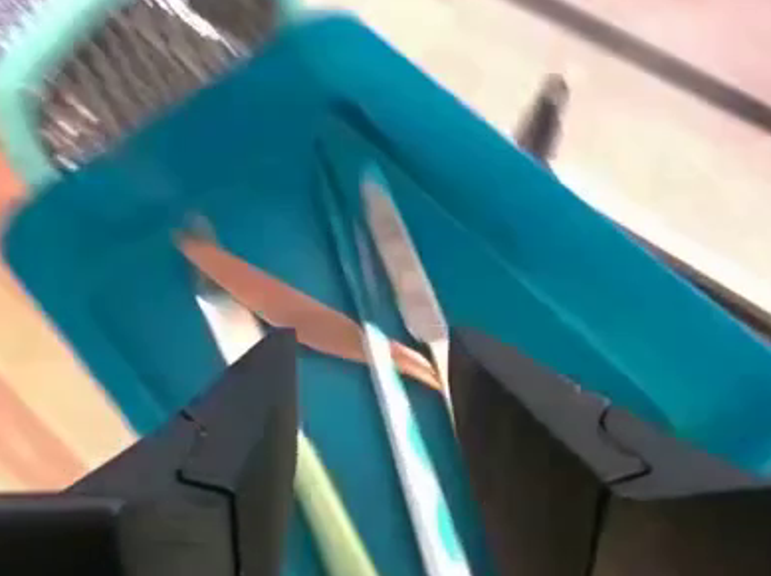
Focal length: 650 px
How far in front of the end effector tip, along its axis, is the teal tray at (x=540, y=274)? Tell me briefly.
Roughly 18.7 centimeters ahead of the tips.
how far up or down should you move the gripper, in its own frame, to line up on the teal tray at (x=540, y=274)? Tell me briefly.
Shift 6.2 centimeters down.
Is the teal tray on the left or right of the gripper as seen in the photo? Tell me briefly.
Right, judging by the image.
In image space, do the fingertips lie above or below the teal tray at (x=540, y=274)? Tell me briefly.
The fingertips appear below the teal tray at (x=540, y=274) in the 2D image.
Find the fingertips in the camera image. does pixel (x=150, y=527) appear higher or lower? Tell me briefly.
In the camera image, pixel (x=150, y=527) appears lower than the fingertips.
